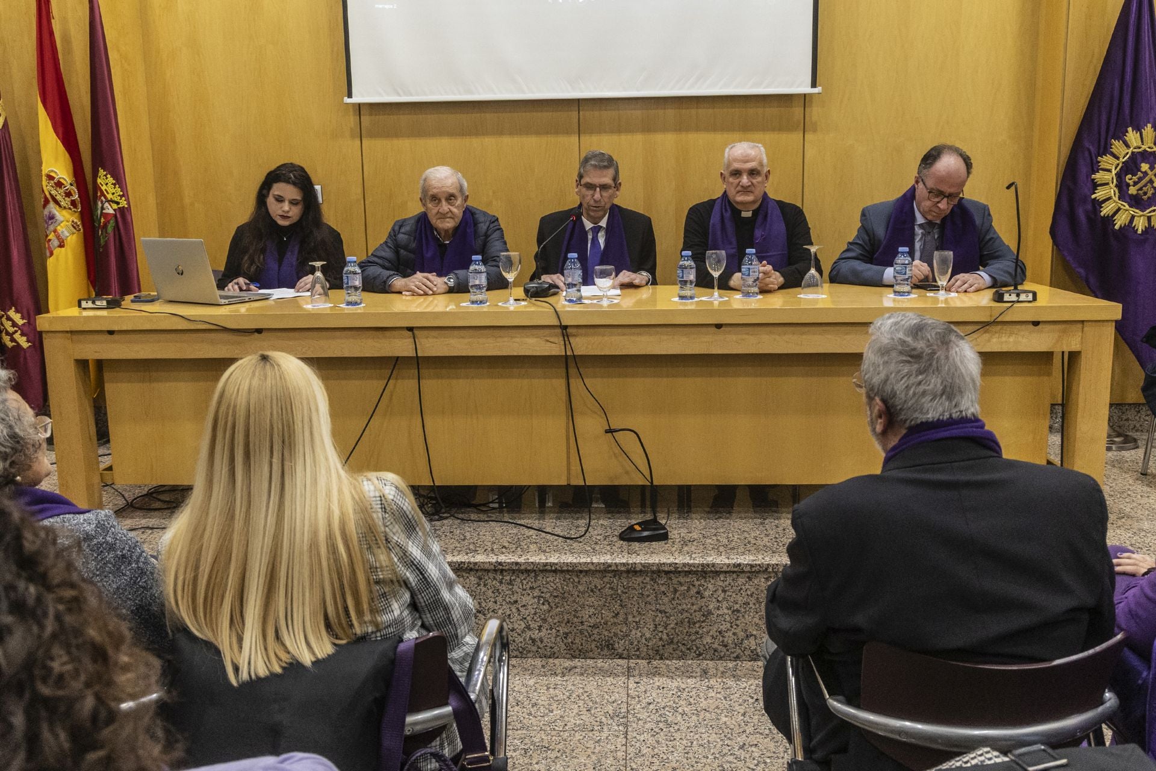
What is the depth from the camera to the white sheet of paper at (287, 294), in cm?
377.0
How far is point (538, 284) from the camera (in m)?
3.463
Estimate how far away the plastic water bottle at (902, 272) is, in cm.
331.8
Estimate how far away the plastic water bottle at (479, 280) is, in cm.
334.0
